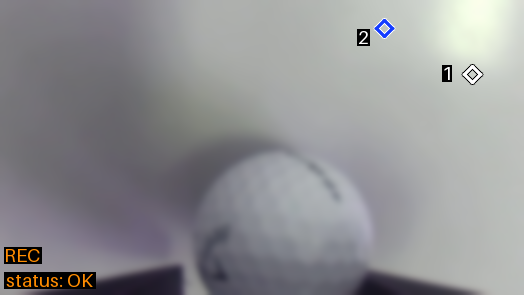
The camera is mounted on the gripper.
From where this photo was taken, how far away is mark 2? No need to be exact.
9 cm.

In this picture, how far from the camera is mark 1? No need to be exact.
9 cm.

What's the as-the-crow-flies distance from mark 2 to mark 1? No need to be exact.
3 cm.

